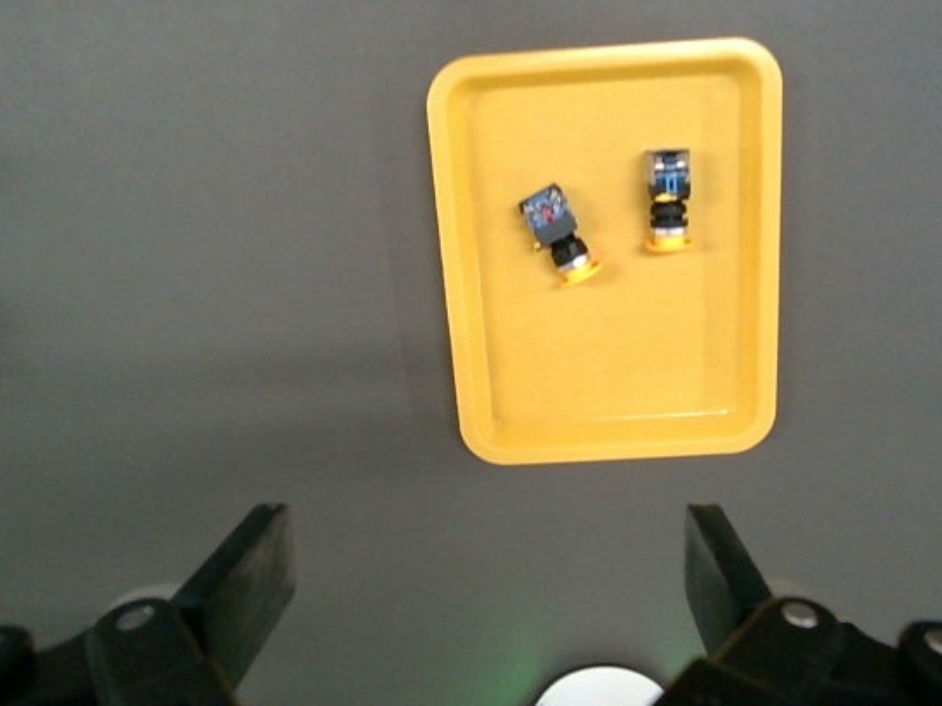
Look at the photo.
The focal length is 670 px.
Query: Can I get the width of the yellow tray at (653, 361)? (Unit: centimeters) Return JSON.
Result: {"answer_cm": 26.7}
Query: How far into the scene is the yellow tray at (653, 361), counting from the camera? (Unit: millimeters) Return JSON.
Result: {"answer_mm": 577}
